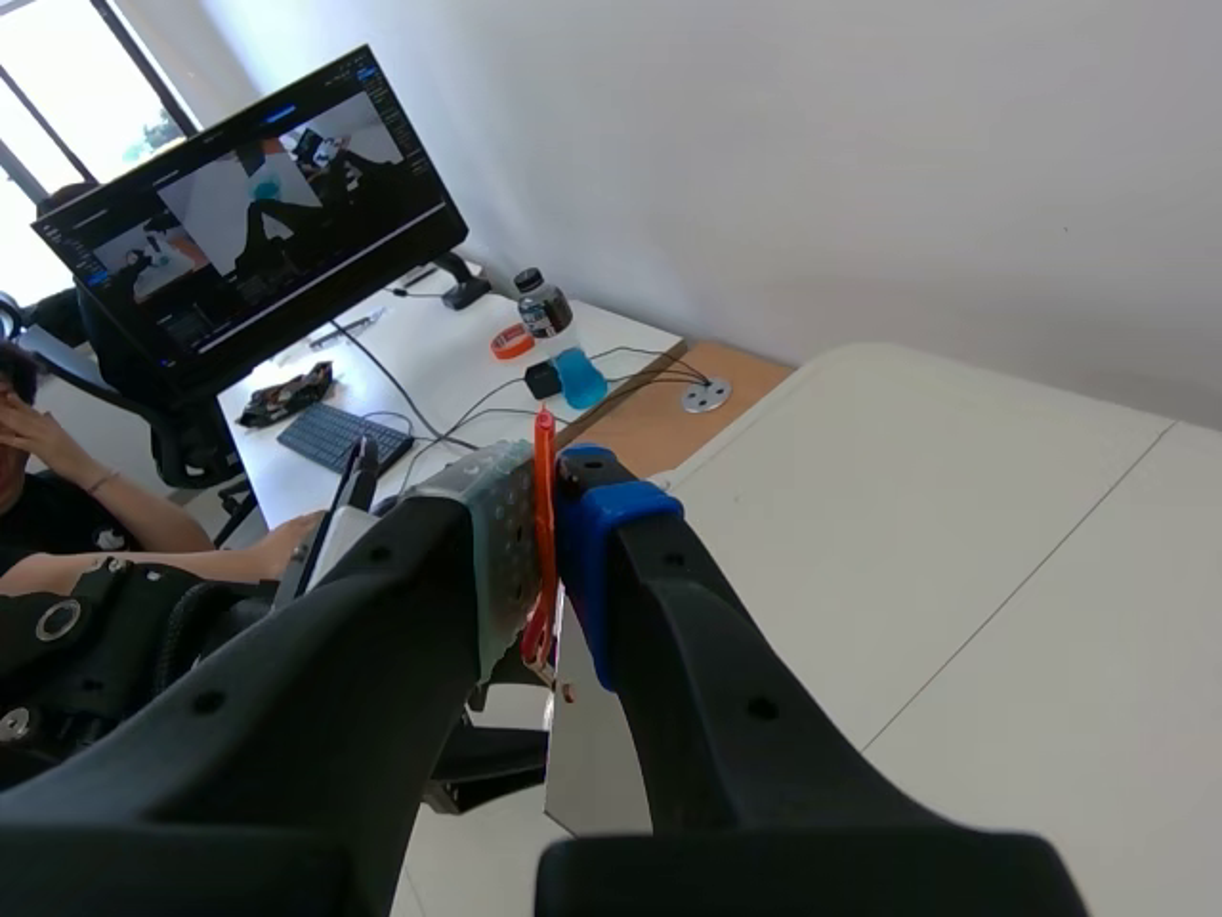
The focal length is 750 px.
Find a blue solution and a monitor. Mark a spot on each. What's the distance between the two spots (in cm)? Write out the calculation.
Blue solution: at (583, 386), depth ≈ 115.8 cm
Monitor: at (260, 228), depth ≈ 129.8 cm
Offset across the image ≈ 64.3 cm
Depth offset = 129.8 - 115.8 = 14.0 cm
Total distance = √(offset across the image² + depth offset²) = √(64.3² + 14.0²) = 65.8 cm
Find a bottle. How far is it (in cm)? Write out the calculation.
Position in the image: (545, 310)
Edges: (525, 270), (592, 405)
Size in pixels = √((592 - 525)² + (405 - 270)²) = 151 px
Actual size ≈ 23.2 cm
Depth = focal length · actual size / size in pixels = 750 · 23.2 / 151 = 115.2 cm
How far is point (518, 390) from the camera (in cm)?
127.7
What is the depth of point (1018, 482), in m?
0.484
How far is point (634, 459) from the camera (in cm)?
103.2
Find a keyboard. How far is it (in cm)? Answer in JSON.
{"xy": [325, 430], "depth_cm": 143.2}
